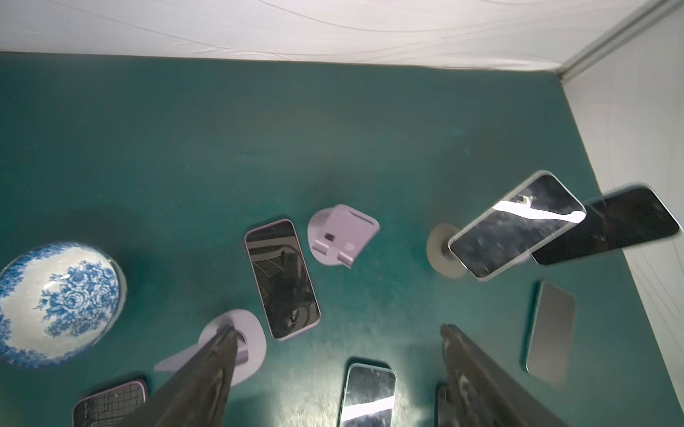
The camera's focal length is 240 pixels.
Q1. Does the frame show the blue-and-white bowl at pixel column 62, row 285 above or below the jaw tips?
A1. Above

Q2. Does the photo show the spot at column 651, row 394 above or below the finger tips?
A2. Below

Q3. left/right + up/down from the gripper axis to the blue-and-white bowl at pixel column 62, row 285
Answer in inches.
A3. 13.0in to the left; 4.7in down

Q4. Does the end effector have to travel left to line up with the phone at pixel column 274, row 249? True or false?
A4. True

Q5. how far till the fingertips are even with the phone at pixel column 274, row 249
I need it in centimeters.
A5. ~22.6cm

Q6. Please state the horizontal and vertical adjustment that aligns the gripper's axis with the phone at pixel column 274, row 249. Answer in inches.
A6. 3.7in to the left; 4.9in down

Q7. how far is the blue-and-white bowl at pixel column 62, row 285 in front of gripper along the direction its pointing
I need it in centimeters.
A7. ~15.3cm

